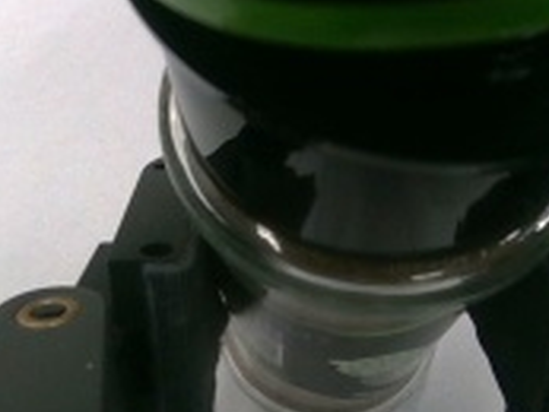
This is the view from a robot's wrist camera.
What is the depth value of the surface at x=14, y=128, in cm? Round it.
16 cm.
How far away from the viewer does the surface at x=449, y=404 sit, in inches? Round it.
5 in.
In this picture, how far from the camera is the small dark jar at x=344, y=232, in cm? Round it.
5 cm.
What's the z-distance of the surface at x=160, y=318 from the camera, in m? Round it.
0.07 m.
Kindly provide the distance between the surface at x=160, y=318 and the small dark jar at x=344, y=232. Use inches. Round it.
1 in.
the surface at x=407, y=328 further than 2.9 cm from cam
Yes.
